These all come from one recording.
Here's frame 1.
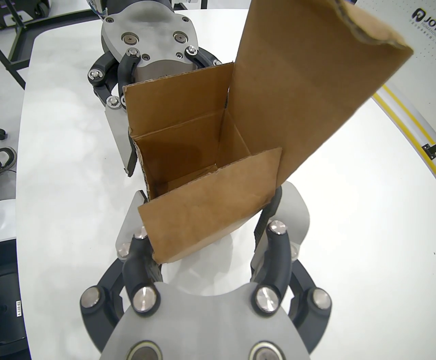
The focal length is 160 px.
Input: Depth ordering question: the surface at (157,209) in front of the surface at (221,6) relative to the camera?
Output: Yes
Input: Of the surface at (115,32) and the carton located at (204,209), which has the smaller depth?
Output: carton located at (204,209)
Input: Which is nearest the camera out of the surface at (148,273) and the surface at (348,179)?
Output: surface at (148,273)
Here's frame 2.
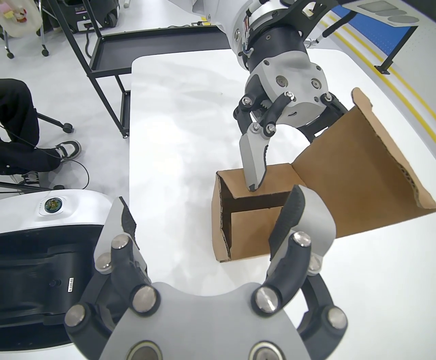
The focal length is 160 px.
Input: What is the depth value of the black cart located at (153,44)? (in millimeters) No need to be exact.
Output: 815
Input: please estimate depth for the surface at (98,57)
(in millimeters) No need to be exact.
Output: 736
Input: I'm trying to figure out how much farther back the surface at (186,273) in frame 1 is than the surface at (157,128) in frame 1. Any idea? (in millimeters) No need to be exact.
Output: 50
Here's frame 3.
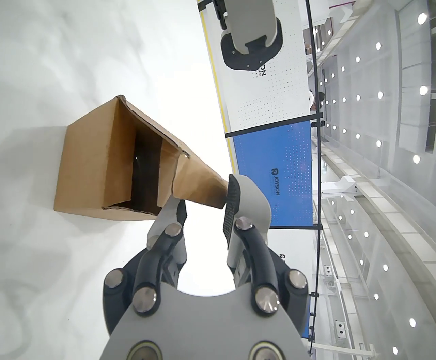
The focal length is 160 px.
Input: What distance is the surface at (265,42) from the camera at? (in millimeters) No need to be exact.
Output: 152
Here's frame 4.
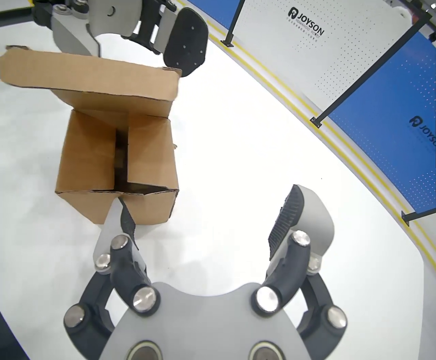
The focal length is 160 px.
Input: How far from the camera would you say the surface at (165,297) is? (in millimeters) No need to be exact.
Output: 57
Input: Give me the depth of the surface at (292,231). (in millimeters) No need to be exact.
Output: 80
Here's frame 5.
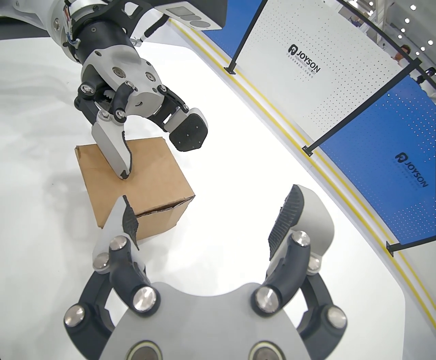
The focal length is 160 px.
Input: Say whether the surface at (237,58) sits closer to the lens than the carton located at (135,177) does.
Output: No
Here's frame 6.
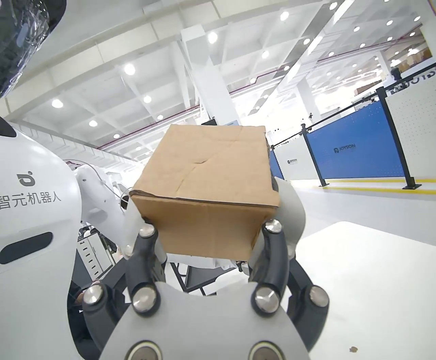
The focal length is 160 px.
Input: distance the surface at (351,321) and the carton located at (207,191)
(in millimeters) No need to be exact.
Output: 460
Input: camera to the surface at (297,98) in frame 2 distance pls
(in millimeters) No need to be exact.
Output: 140
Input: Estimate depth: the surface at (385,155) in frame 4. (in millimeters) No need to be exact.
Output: 1570
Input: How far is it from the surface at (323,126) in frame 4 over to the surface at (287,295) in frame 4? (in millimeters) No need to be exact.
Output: 2334
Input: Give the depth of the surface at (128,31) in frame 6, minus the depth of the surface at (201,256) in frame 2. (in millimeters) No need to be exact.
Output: 2340
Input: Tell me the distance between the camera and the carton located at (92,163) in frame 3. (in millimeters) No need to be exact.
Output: 126
